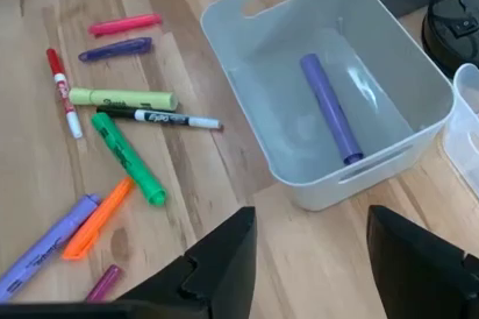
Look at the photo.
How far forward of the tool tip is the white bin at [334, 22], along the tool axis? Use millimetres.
The white bin at [334, 22]: 311 mm.

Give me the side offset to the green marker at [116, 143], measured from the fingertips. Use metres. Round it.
Looks like 0.17 m left.

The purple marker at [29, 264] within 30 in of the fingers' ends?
yes

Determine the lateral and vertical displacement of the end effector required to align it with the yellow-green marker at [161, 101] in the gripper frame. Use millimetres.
Move 129 mm left and 25 mm down.

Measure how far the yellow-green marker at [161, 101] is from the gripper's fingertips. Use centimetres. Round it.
30 cm away.

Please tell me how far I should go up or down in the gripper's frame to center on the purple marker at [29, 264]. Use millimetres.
You'd move 142 mm down.

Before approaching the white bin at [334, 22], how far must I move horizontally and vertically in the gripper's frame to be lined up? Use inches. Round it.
Move 2 in right and 2 in up.

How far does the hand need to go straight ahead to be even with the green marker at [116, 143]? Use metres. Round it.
0.24 m along the approach axis.

